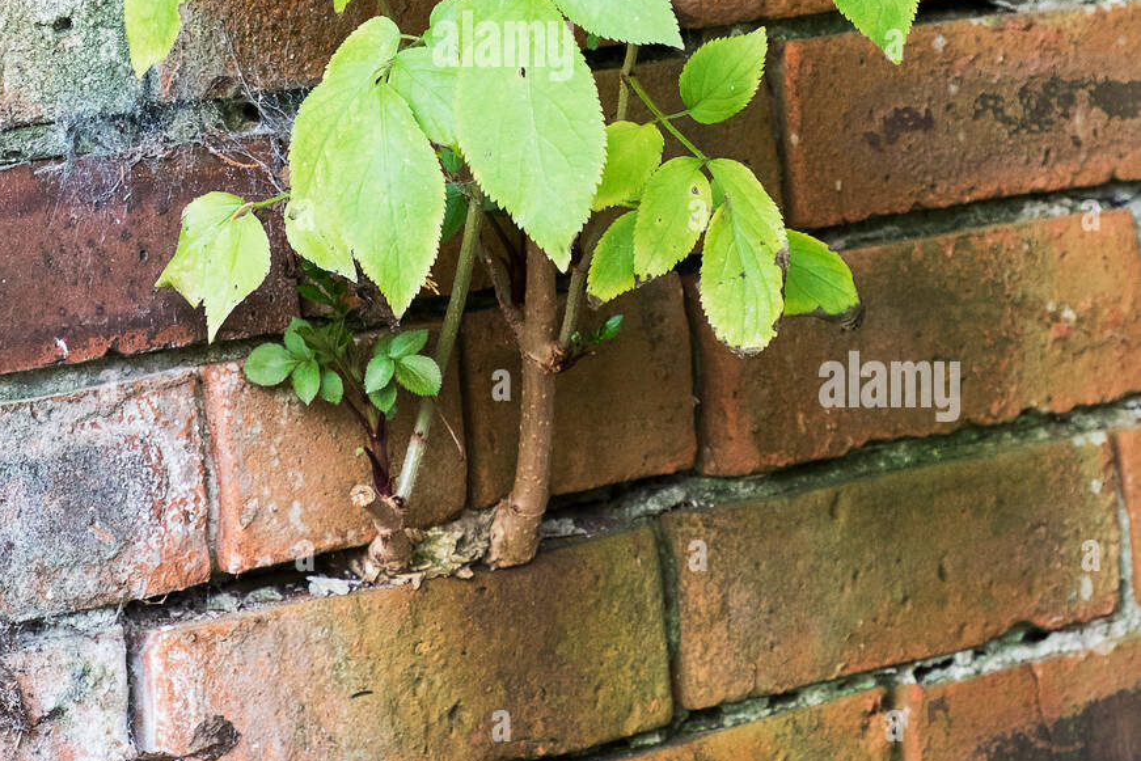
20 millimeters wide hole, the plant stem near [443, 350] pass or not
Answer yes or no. yes
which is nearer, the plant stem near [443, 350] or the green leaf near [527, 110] the green leaf
